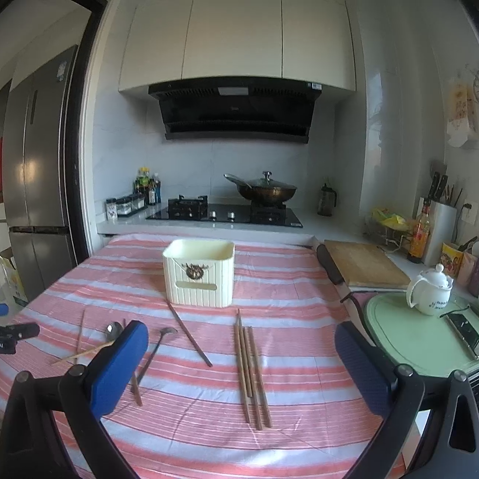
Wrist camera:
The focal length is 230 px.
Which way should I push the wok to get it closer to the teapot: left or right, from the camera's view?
right
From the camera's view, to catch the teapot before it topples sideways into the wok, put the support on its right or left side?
left
